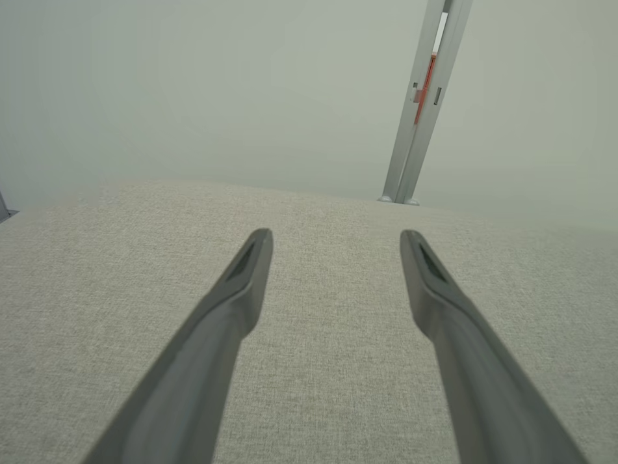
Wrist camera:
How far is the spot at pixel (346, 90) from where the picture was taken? 635 mm
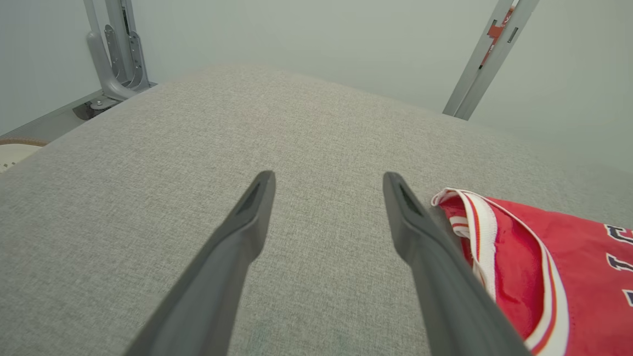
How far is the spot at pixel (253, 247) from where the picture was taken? 81 mm
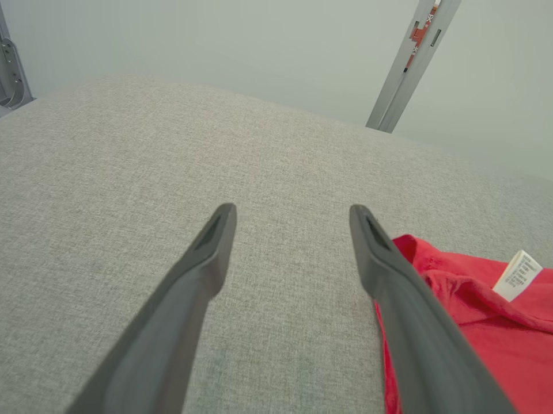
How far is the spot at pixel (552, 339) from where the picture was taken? 196 mm
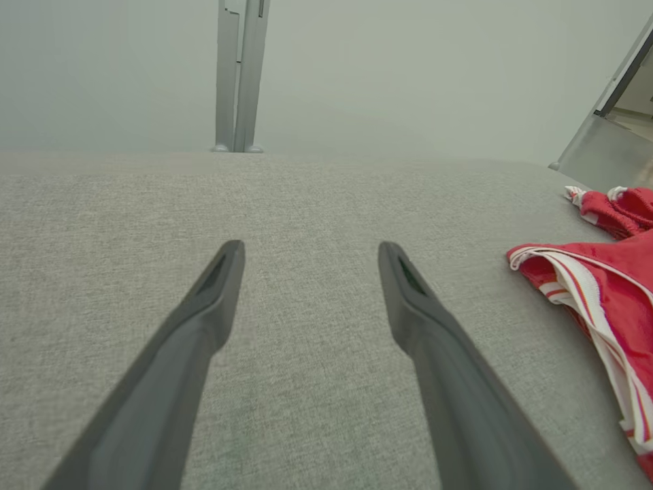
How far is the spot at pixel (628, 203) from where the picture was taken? 381 mm
